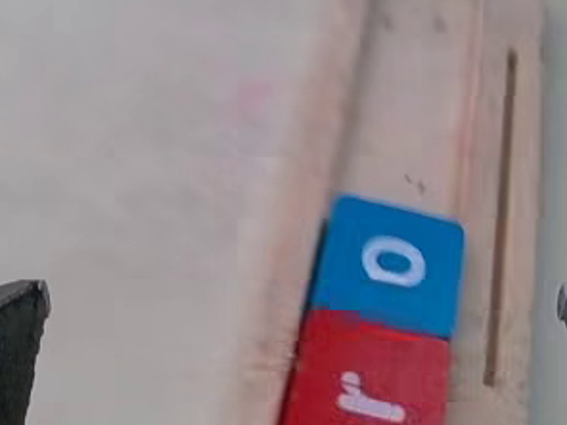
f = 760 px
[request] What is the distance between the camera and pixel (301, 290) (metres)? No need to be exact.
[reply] about 0.17m
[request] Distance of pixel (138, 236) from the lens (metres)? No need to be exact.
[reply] about 0.18m
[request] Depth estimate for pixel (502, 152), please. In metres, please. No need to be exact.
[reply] about 0.21m
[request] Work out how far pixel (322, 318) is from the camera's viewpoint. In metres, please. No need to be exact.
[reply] about 0.16m
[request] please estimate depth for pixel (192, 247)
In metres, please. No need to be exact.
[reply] about 0.18m
